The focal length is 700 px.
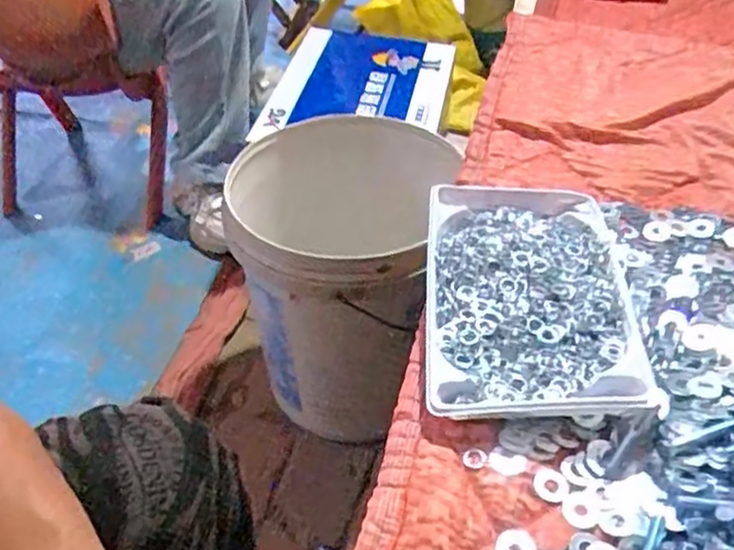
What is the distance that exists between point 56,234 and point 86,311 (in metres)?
0.162

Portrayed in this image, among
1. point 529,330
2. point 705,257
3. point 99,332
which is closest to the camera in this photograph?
point 529,330

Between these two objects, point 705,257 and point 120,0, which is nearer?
point 705,257

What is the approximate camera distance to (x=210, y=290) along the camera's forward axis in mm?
1161

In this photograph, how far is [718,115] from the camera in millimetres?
701

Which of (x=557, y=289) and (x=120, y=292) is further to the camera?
(x=120, y=292)

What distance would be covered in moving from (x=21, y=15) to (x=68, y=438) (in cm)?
77.6

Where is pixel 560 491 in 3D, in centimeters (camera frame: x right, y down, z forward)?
(12.4, 13.9, 44.8)

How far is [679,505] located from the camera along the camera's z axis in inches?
16.74

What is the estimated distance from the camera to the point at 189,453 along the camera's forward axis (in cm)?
41.8

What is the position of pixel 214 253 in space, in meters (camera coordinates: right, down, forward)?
(-0.261, -0.037, 1.189)

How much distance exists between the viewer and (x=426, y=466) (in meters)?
0.458

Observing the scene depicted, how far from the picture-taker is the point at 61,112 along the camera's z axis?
1.327 meters

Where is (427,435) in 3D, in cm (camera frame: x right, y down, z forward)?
(4.2, 10.9, 47.6)

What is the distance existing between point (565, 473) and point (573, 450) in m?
0.019

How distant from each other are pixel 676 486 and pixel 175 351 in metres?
0.860

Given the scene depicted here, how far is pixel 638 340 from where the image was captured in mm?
501

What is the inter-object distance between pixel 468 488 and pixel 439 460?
0.026 metres

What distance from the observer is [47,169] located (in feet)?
4.231

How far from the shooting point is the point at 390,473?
458 mm

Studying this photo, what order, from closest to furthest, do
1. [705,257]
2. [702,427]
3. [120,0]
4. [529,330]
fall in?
[702,427] → [529,330] → [705,257] → [120,0]

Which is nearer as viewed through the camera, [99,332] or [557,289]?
[557,289]

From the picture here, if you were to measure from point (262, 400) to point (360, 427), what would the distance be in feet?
0.610
